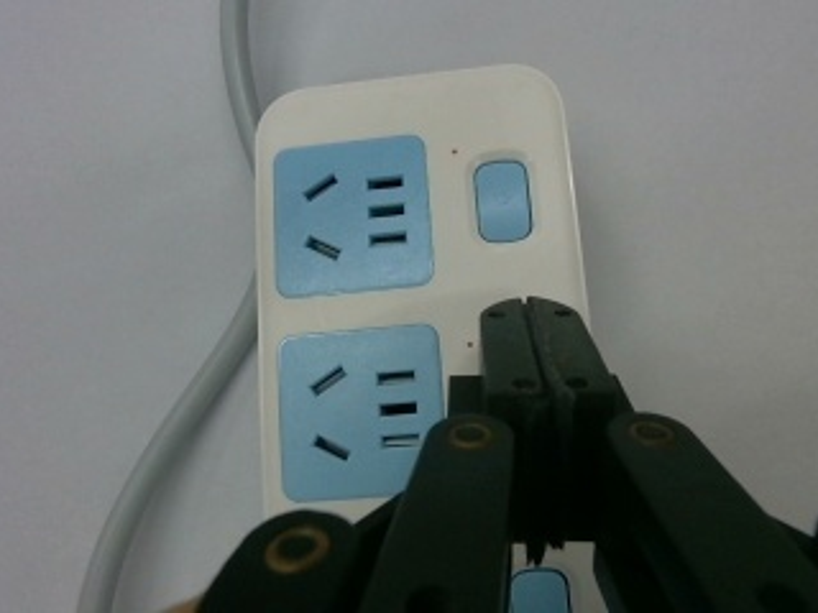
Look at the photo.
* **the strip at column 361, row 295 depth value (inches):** 4.6
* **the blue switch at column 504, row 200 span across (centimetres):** 1.1
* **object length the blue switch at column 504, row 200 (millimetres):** 18
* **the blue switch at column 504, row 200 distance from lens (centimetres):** 12.0
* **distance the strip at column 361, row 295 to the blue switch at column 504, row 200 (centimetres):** 3.7
